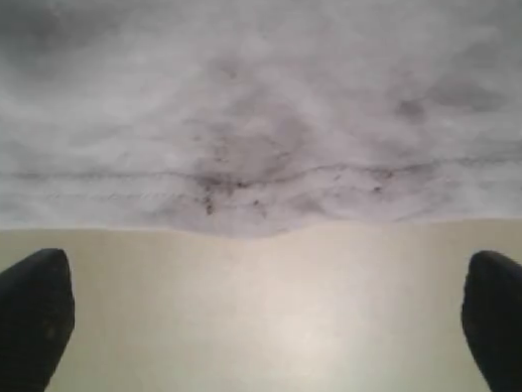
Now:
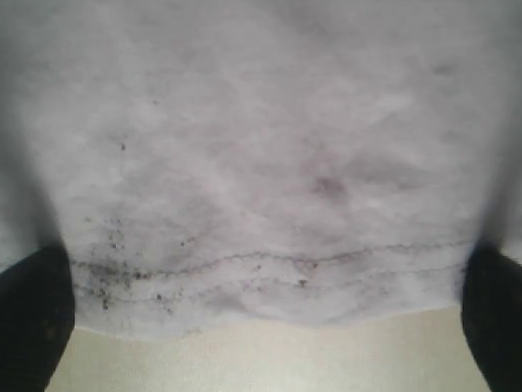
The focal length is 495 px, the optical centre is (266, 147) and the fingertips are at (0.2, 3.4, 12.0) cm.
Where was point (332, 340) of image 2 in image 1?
[396, 235]
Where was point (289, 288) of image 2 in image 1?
[364, 194]
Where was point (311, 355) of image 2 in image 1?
[377, 247]
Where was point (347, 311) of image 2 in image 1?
[413, 213]
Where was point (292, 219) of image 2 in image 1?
[374, 136]
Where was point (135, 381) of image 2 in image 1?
[226, 269]
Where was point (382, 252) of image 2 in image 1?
[449, 165]
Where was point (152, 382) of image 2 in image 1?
[239, 269]
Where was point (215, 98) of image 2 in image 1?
[315, 33]
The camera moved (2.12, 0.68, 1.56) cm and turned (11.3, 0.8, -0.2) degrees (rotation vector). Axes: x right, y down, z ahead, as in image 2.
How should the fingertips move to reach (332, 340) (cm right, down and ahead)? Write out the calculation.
Match in image 1: (396, 235)
Lens distortion: small
Corrected for the turn = (396, 235) rotated by (-11.3, -0.8, 0.2) degrees = (395, 341)
Disparity in x = 395 - 332 = 63 px
Pixels from centre = 395 - 266 = 129 px
Depth = (focal length · move right - pixels from centre · move ahead) / disparity = (495 · 2.12 - 129 · 1.56) / 63 = (1049.4 - 201.24) / 63 = 848.16 / 63 = 13.5 cm
Right of the camera = (x - centre x) · depth / focal length = (332 - 266) · 13.5 / 495 = 1.8 cm
Down from the camera = (y - centre y) · depth / focal length = (340 - 147) · 13.5 / 495 = 5.3 cm
From the fingertips = (right, down, depth) - fingertips = (1.8, 5.3, 13.5) - (0.2, 3.4, 12.0) = (1.6, 1.9, 1.5) cm
Between the fingers? no
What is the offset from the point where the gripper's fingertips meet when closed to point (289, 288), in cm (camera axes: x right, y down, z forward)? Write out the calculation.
Match in image 1: (364, 194)
Lens distortion: small
Corrected for the turn = (364, 194) rotated by (-11.3, -0.8, 0.2) degrees = (360, 296)
Disparity in x = 360 - 289 = 71 px
Pixels from centre = 360 - 266 = 94 px
Depth = (focal length · move right - pixels from centre · move ahead) / disparity = (495 · 2.12 - 94 · 1.56) / 71 = (1049.4 - 146.64) / 71 = 902.76 / 71 = 12.7 cm
Right of the camera = (x - centre x) · depth / focal length = (289 - 266) · 12.7 / 495 = 0.6 cm
Down from the camera = (y - centre y) · depth / focal length = (288 - 147) · 12.7 / 495 = 3.6 cm
From the fingertips = (right, down, depth) - fingertips = (0.6, 3.6, 12.7) - (0.2, 3.4, 12.0) = (0.4, 0.2, 0.7) cm
Between the fingers? maybe
